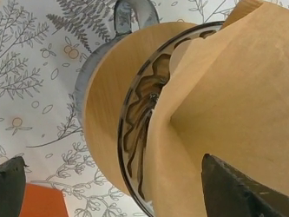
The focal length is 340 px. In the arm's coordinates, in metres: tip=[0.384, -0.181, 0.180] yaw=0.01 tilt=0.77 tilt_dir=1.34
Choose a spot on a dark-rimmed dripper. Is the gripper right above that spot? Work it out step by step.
Dark-rimmed dripper: pixel (139, 129)
Where the gripper would land: (91, 141)
Gap right in the picture ≈ 0.014 m
Gap up in the picture ≈ 0.015 m
Picture right, in the arm's axes = (cos(yaw), sin(yaw)) = (cos(0.01), sin(0.01)) = (1.000, 0.010)
Picture up, in the arm's axes = (-sin(yaw), cos(yaw)) = (-0.010, 1.000)
Move = gap right * picture right + gap up * picture up = 0.014 * (1.000, 0.010) + 0.015 * (-0.010, 1.000) = (0.014, 0.015) m
Goal = tip + move = (0.384, -0.181) + (0.014, 0.015) = (0.398, -0.166) m
Length of the move = sqrt(0.014^2 + 0.015^2) = 0.021 m
Lined up (within 0.02 m)? 0.021 >= 0.02, so no
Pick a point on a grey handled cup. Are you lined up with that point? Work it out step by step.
Grey handled cup: pixel (129, 9)
Where the gripper would land: (91, 141)
Gap right in the picture ≈ 0.051 m
Gap up in the picture ≈ 0.099 m
Picture right, in the arm's axes = (cos(yaw), sin(yaw)) = (cos(0.01), sin(0.01)) = (1.000, 0.010)
Picture up, in the arm's axes = (-sin(yaw), cos(yaw)) = (-0.010, 1.000)
Move = gap right * picture right + gap up * picture up = 0.051 * (1.000, 0.010) + 0.099 * (-0.010, 1.000) = (0.050, 0.100) m
Goal = tip + move = (0.384, -0.181) + (0.050, 0.100) = (0.434, -0.081) m
Length of the move = sqrt(0.050^2 + 0.100^2) = 0.112 m
Lined up (within 0.02 m)? 0.112 >= 0.02, so no
